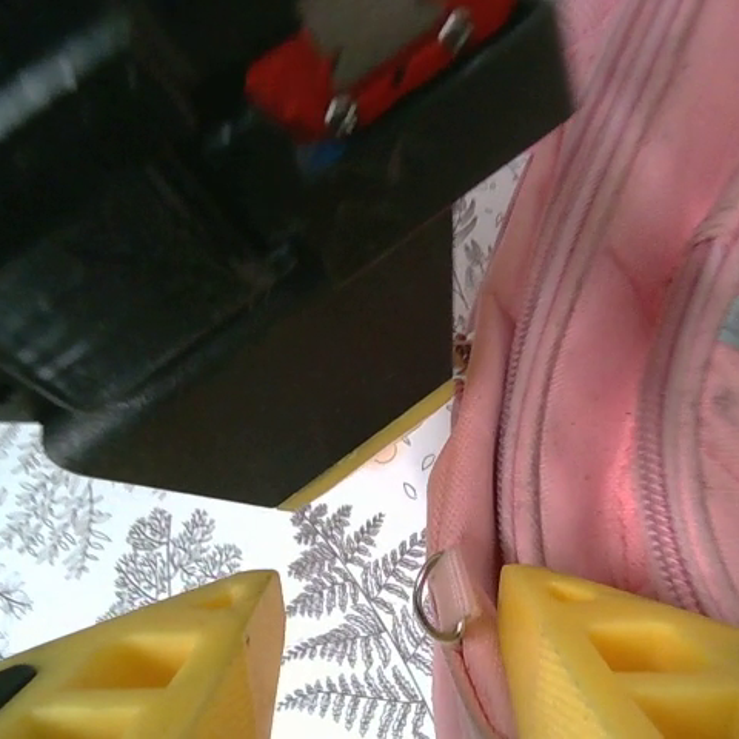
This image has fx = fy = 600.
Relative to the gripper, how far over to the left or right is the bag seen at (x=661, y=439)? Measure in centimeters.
4.7 cm to the right
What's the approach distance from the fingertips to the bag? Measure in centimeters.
1.8 cm
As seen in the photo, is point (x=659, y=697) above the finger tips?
no
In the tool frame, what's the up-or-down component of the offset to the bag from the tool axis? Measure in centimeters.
1.7 cm up
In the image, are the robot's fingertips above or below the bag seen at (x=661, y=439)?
below
